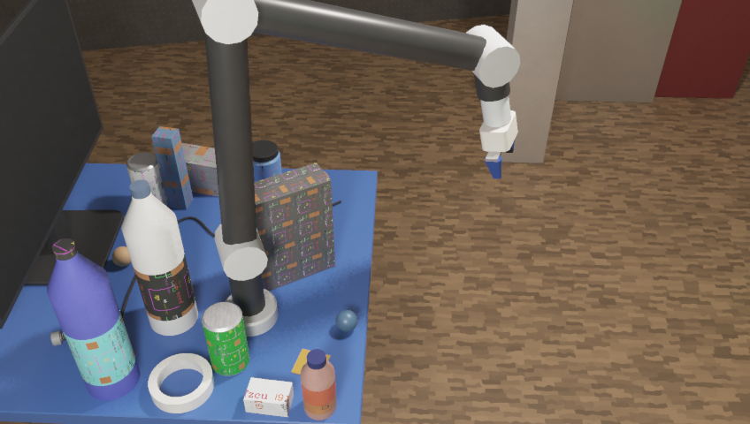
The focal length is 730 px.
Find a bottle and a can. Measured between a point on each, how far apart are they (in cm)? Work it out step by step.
Bottle: at (318, 386), depth ≈ 112.0 cm
Can: at (225, 338), depth ≈ 117.8 cm
Difference across the image ≈ 16.8 cm
Depth difference = 117.8 - 112.0 = 5.8 cm
Straight-line distance = sqrt(difference across the image^2 + depth difference^2) = sqrt(16.8^2 + 5.8^2) = 17.8 cm
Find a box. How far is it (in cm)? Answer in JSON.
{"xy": [295, 224], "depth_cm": 132.9}
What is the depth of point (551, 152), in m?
2.917
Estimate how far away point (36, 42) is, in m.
1.326
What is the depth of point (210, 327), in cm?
116.9
